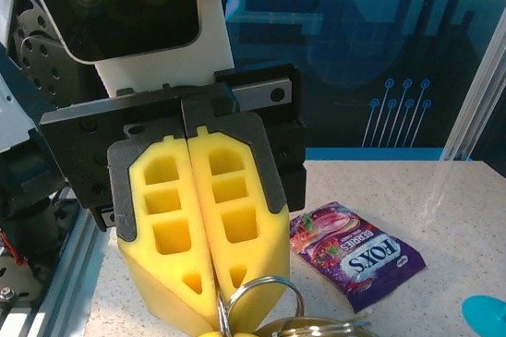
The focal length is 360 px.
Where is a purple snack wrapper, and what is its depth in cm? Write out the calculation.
Position in the image: (367, 262)
Edge pixels: (314, 210), (394, 289)
Span in the image = √((394 - 314)² + (289 - 210)²) = 112 px
Actual span ≈ 14.5 cm
Distance from the camera = focal length · actual span / span in the image = 360 · 14.5 / 112 = 46.6 cm
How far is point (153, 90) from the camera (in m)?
0.138
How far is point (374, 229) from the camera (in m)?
0.472
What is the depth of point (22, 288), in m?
0.403
